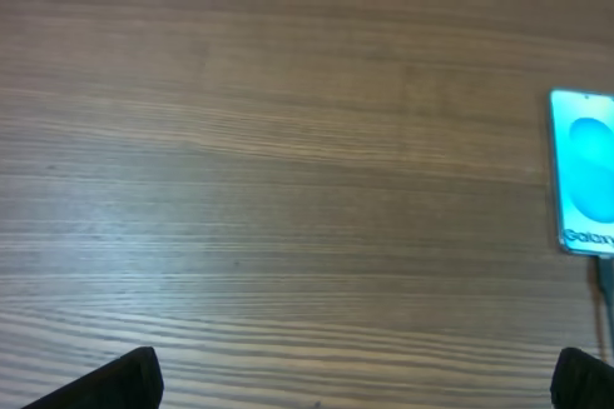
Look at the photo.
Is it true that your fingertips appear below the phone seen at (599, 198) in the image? yes
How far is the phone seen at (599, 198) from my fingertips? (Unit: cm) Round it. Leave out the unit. 30
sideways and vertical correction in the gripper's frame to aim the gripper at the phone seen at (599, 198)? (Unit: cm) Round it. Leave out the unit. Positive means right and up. 19, -5
